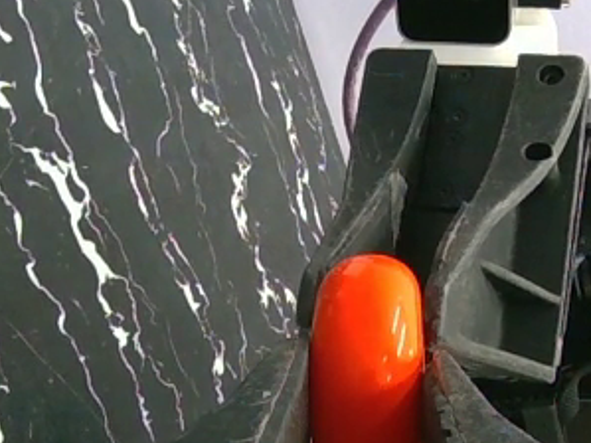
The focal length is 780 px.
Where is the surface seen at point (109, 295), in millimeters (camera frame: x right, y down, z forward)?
(-79, 32, 343)

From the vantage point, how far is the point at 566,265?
0.685 feet

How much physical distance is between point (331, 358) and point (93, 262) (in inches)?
8.76

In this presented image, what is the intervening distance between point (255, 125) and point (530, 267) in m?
0.355

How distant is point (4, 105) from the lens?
31.6cm

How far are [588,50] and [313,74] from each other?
0.790 ft

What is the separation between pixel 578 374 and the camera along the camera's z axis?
1.058 ft

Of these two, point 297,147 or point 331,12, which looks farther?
point 331,12

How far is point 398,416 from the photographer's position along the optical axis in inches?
5.31

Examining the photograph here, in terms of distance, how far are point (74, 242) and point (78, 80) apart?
81 millimetres

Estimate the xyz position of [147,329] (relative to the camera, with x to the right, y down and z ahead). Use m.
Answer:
(-0.067, 0.050, 0.361)

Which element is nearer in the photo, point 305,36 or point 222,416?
point 222,416

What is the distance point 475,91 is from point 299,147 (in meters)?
0.366

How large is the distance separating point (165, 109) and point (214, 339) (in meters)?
0.127

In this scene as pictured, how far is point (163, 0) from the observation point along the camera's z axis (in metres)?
0.463

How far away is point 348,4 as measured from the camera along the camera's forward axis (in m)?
0.721

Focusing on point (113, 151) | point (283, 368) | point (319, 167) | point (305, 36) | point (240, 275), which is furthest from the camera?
point (305, 36)

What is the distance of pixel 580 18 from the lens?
0.660 metres

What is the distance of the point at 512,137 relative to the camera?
0.213 m

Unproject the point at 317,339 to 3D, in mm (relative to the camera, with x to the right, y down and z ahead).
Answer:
(4, 21, 140)

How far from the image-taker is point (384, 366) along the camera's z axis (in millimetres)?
134

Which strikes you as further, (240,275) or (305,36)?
(305,36)

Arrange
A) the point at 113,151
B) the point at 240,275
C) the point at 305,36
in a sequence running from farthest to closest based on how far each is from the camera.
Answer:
1. the point at 305,36
2. the point at 240,275
3. the point at 113,151
